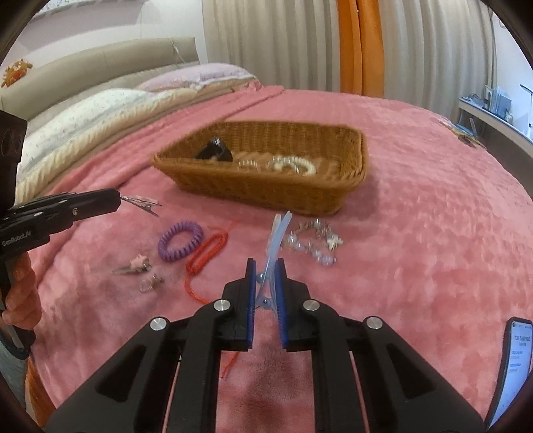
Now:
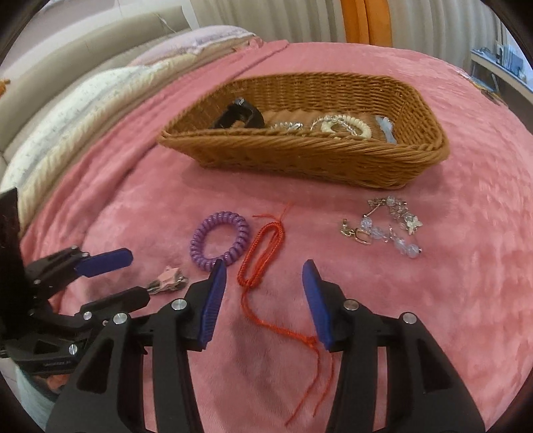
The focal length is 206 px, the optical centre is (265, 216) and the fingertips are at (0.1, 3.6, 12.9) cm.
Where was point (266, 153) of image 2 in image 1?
[224, 182]
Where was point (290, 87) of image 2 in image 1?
[262, 132]
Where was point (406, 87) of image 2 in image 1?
[356, 133]
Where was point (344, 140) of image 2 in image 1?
[281, 175]
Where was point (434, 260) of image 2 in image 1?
[350, 270]
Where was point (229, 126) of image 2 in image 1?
[205, 159]
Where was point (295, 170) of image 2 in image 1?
[247, 197]
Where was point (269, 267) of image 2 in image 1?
[209, 261]
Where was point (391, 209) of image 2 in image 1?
[317, 230]
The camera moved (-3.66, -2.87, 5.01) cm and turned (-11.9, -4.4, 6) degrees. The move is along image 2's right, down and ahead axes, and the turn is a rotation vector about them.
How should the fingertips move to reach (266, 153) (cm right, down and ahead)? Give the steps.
Same point in image 1: (224, 182)
Lens distortion: too large to triangulate
Depth ≈ 16.5 cm
Right of the camera ≈ 0.1 cm
Down from the camera ≈ -5.3 cm
From the fingertips = (right, down, depth) − fingertips = (0.1, -5.3, 16.5) − (0.1, 3.6, 12.9) = (0.0, -8.9, 3.6) cm
If I closed now, would that point be between the fingertips? no
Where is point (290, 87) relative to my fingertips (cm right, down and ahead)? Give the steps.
Same point in image 1: (262, 132)
Lens distortion: too large to triangulate
Depth ≈ 25.4 cm
Right of the camera ≈ 3.6 cm
Down from the camera ≈ -18.7 cm
From the fingertips = (right, down, depth) − fingertips = (3.6, -18.7, 25.4) − (0.1, 3.6, 12.9) = (3.5, -22.3, 12.5) cm
If I closed now, would that point be between the fingertips? no
